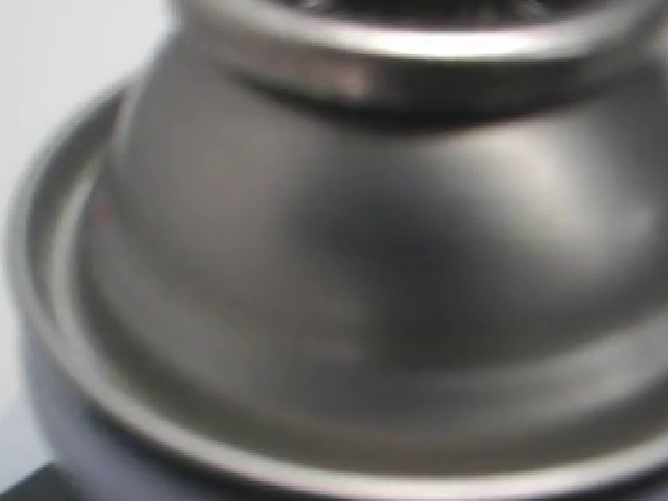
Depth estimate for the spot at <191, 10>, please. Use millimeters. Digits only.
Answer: 305
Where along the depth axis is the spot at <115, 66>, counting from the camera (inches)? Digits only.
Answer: 11.5
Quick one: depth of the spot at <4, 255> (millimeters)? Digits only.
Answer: 280
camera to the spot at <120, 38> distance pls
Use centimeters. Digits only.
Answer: 29.5
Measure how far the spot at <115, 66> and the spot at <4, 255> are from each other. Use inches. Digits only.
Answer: 3.0
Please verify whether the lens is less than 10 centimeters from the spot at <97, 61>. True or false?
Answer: False
